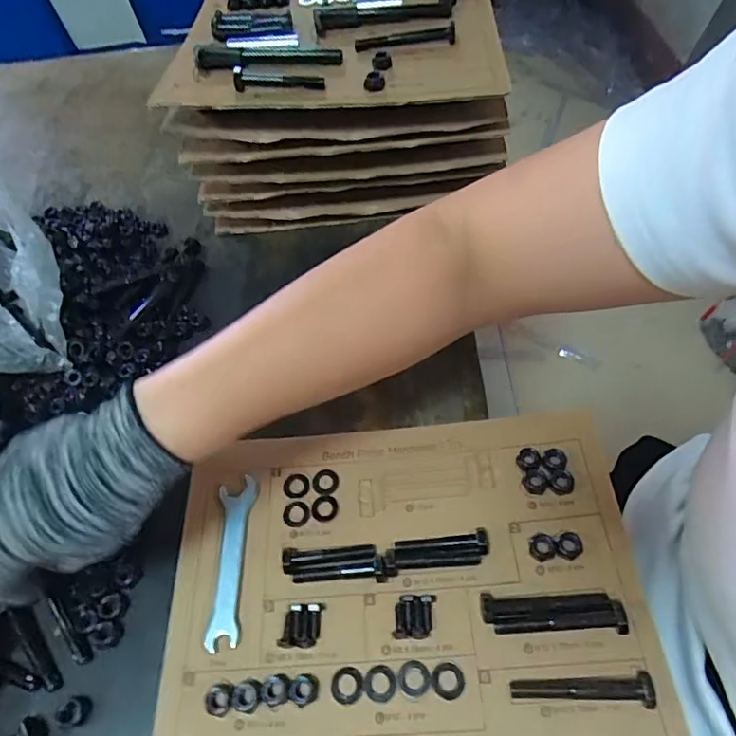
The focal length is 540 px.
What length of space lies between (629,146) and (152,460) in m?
0.273

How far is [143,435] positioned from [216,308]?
24.6 cm

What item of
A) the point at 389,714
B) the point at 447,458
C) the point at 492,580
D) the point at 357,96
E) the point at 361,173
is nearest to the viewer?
the point at 389,714

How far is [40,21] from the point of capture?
1.464 meters

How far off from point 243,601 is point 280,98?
0.383 metres

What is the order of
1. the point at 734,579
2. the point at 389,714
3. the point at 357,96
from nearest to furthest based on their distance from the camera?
the point at 734,579, the point at 389,714, the point at 357,96

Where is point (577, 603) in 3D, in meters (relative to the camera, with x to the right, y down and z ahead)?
(0.126, 0.142, 0.325)

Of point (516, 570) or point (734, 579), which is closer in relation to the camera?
point (734, 579)

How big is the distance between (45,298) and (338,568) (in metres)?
0.339

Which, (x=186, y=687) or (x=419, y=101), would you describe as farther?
(x=419, y=101)

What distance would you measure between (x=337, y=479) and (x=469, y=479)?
96 mm

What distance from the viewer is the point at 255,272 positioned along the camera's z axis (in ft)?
1.795

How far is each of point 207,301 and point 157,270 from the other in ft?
0.180

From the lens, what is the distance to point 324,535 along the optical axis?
0.374 meters

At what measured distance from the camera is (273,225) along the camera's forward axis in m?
0.554

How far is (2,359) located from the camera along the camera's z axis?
429 millimetres

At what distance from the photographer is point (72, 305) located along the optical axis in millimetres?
481

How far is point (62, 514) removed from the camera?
28.1 centimetres

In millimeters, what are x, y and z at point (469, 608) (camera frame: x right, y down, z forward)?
(63, 151, 339)

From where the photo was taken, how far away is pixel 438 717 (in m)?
0.309

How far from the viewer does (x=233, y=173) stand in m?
0.495

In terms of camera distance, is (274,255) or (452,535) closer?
(452,535)

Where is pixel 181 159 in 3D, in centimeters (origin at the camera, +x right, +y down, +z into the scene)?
(-16.8, -18.7, 48.7)
